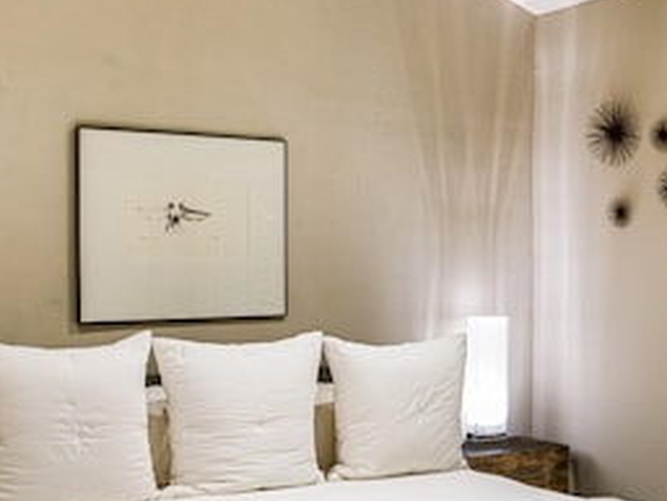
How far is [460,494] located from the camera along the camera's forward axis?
11.9 ft

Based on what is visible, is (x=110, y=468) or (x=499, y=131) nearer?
(x=110, y=468)

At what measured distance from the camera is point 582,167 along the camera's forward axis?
502cm

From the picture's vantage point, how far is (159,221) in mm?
4339

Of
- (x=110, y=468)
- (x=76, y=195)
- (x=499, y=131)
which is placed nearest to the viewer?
(x=110, y=468)

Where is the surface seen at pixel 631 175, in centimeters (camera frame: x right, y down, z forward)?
(130, -33, 474)

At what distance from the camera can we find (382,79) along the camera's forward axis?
4900 mm

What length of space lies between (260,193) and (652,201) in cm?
165

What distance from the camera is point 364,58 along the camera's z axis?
4857 millimetres

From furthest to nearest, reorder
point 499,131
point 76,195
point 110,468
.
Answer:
point 499,131 > point 76,195 > point 110,468

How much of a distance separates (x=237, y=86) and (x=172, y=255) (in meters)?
0.74

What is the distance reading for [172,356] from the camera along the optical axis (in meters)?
3.84

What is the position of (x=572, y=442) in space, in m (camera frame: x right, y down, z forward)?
(1.11, 0.90, 5.07)

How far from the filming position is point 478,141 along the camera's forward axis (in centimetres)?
514

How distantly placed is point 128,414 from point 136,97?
133 centimetres

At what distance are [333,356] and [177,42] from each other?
138cm

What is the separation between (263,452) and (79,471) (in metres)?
0.62

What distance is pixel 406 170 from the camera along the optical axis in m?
4.94

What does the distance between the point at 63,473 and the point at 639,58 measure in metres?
2.90

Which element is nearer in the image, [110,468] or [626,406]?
[110,468]

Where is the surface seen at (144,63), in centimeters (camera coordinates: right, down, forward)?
(-71, -71, 436)

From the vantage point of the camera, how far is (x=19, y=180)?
413 centimetres

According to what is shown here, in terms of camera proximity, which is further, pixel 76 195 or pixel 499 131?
pixel 499 131
